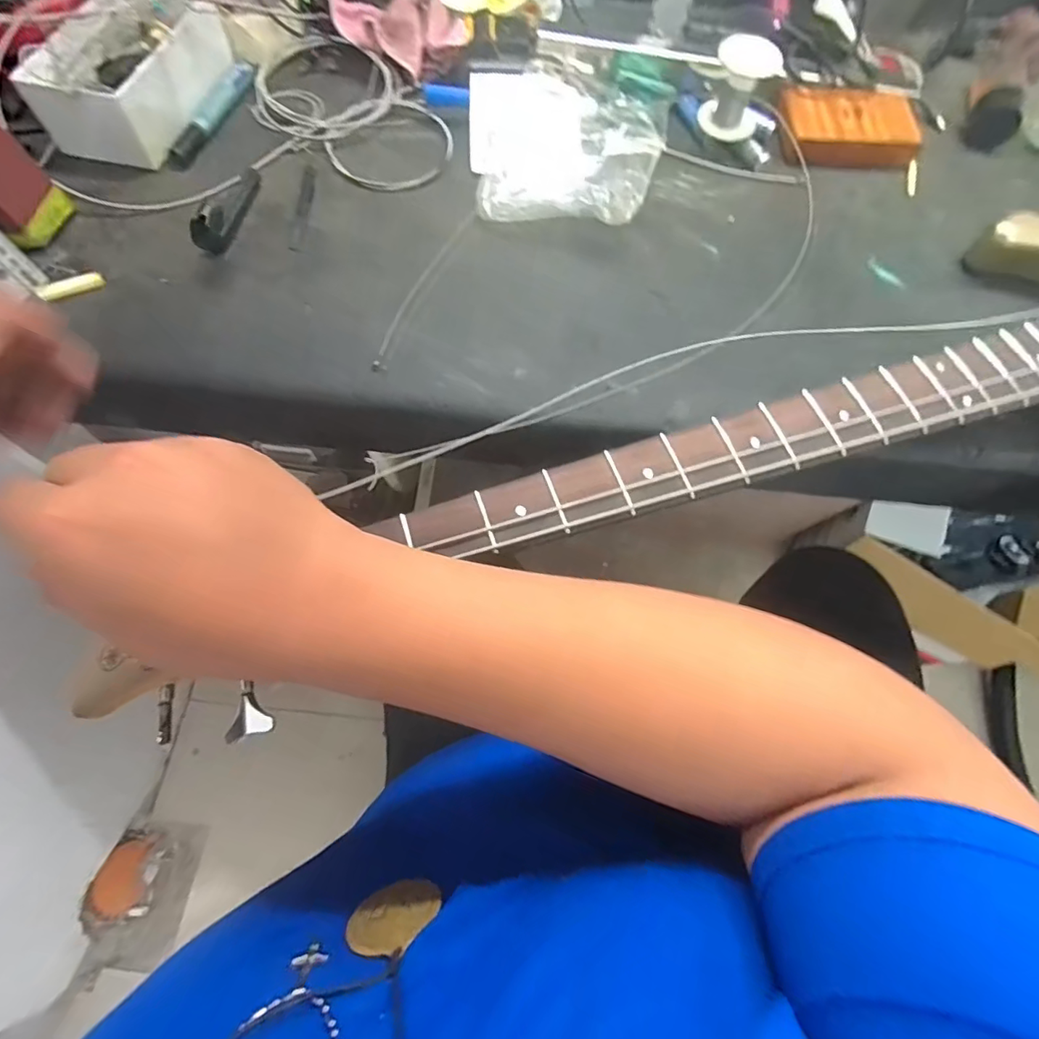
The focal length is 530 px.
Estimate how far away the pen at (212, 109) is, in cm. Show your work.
Opposite edges: (251, 65), (171, 164)
Real size across the view ~ 11.6 cm
Size in the image = sqrt((251 - 171)**2 + (164 - 65)**2) = 127 px
Distance from the camera = focal length * real size / size in the image = 530 * 11.6 / 127 = 48.4 cm
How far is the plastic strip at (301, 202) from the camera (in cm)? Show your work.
Opposite edges: (312, 165), (294, 251)
Real size across the view ~ 7.5 cm
Size in the image = sqrt((312 - 294)**2 + (251 - 165)**2) = 88 px
Distance from the camera = focal length * real size / size in the image = 530 * 7.5 / 88 = 45.2 cm
